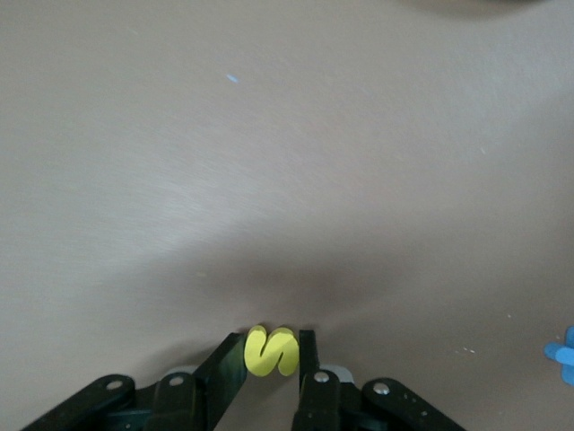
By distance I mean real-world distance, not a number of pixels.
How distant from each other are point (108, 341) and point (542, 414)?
219mm

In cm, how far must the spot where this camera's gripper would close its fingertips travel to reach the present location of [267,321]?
1.4

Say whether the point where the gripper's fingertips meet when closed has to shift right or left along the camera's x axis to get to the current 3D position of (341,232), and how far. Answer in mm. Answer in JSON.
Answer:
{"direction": "right", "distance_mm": 36}

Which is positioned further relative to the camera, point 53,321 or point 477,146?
point 477,146

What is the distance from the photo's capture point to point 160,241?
16.1 centimetres

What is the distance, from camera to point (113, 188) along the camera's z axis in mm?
160

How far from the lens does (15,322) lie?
153mm

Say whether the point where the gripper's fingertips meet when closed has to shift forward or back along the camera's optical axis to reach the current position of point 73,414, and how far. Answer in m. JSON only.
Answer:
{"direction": "back", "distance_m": 0.067}

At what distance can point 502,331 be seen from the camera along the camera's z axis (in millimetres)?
179

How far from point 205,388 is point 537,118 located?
0.685ft

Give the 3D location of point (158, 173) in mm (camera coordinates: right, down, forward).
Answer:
(-62, -21, 162)

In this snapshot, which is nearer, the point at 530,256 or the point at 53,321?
the point at 53,321

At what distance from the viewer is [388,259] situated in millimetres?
174

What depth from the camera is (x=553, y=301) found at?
183mm

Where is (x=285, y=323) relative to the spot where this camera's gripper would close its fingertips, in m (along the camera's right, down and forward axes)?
(0.008, -0.012, 0.002)

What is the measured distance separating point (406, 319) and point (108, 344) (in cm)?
14.2

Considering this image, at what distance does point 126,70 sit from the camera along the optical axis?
163 millimetres

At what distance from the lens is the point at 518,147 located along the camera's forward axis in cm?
18.5

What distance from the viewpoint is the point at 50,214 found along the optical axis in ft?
0.513

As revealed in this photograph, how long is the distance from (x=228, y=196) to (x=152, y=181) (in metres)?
0.036

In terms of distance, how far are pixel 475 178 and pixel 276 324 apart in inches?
5.00

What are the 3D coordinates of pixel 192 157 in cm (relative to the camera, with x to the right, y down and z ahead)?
(-4.6, -2.9, 16.5)

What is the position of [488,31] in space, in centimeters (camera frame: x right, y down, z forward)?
(10.7, -10.1, 18.5)

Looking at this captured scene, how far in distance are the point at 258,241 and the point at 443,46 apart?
141 millimetres
